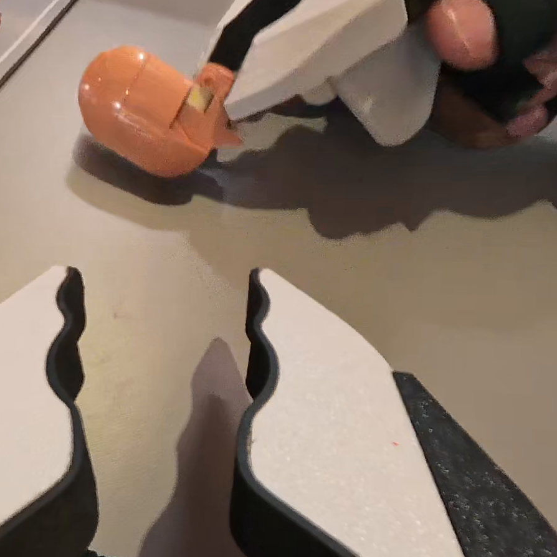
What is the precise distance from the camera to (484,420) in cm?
20.3

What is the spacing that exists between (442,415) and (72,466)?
6.0cm

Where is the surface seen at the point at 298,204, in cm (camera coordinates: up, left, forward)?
(2.8, -0.4, 21.1)

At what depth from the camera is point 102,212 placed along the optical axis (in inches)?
6.73

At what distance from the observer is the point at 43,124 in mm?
175

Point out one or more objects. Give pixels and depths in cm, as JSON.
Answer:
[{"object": "grey table", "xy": [412, 334], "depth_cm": 20.6}, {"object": "brown lego assembly", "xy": [146, 118], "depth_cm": 16.3}]

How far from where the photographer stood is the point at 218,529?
0.470 ft

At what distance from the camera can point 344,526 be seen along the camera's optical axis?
66 millimetres

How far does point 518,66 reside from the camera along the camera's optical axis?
18.8 centimetres

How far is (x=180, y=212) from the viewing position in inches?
7.28

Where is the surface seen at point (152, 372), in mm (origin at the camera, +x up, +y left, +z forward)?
(-31, 42, 154)

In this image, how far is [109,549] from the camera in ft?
0.417
